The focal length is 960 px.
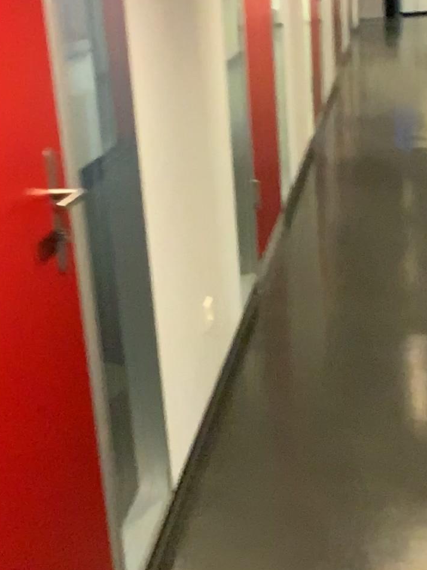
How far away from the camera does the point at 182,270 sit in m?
2.64

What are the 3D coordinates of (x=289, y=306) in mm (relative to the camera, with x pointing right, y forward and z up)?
(315, 4004, -88)

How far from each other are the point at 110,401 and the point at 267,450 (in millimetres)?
1019

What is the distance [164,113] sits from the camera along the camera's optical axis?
2.46 m

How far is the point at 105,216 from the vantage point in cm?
205

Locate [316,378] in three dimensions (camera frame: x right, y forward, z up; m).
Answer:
(0.36, 3.35, -0.32)

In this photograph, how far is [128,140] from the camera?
86.2 inches

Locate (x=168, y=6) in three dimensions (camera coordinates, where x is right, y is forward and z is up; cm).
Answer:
(-12, 252, 74)

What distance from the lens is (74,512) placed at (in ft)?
5.71

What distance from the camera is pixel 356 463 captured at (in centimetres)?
281

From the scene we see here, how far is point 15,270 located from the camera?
148 cm

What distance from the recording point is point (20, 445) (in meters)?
1.49

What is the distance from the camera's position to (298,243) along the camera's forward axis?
4.84 meters
